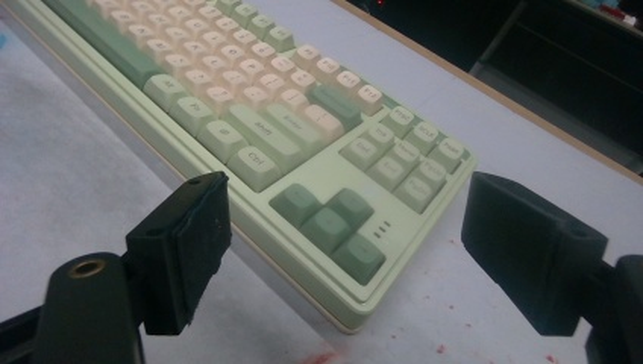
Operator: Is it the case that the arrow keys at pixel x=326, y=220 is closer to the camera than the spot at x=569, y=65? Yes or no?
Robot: yes
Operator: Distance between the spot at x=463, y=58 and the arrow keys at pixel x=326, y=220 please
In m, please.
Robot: 1.612 m
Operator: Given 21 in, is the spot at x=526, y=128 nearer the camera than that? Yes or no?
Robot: yes
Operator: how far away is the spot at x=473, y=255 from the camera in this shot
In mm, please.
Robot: 94 mm
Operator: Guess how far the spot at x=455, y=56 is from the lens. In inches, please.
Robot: 60.0 in
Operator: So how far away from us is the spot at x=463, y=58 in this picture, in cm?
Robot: 150.4 cm
